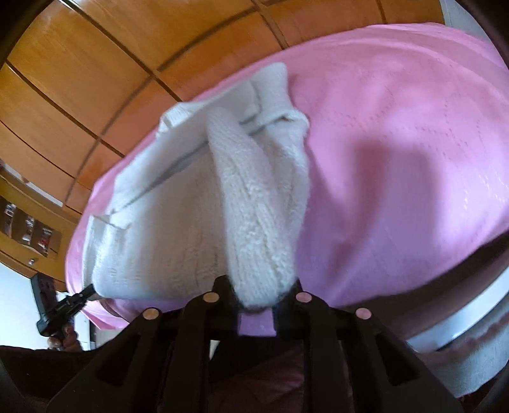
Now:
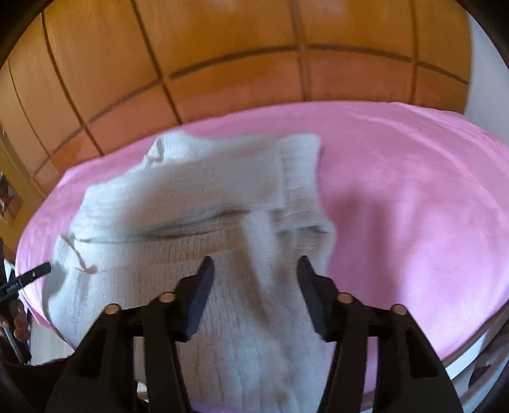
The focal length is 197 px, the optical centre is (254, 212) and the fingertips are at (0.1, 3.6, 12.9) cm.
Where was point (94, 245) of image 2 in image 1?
[126, 209]
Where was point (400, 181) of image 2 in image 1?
[370, 73]
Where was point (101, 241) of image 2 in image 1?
[131, 201]
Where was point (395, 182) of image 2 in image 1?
[364, 74]
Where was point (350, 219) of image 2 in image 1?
[323, 108]
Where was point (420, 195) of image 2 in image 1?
[392, 79]
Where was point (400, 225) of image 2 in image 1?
[372, 101]
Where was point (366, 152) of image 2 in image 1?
[335, 64]
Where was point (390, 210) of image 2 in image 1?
[360, 93]
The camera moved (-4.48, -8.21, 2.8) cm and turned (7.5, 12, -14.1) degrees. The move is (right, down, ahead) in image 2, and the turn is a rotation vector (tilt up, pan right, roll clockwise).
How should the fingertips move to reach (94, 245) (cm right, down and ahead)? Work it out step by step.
Match in image 1: (126, 209)
Lens distortion: too large to triangulate
Depth ≈ 22.1 cm
Right of the camera ≈ -24.0 cm
Down from the camera ≈ 5.0 cm
From the fingertips = (right, down, depth) - fingertips = (-24.0, 5.0, 22.1) - (0.1, 3.6, 12.9) = (-24.1, 1.4, 9.2) cm
If I closed now, would that point be between the fingertips? no
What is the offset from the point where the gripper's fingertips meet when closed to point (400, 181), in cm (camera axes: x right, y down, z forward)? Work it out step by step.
Match in image 1: (370, 73)
Lens distortion: too large to triangulate
Depth ≈ 20.7 cm
Right of the camera ≈ 19.5 cm
Down from the camera ≈ -4.1 cm
From the fingertips = (right, down, depth) - fingertips = (19.5, -4.1, 20.7) - (0.1, 3.6, 12.9) = (19.4, -7.7, 7.8) cm
If I closed now, would that point be between the fingertips? no
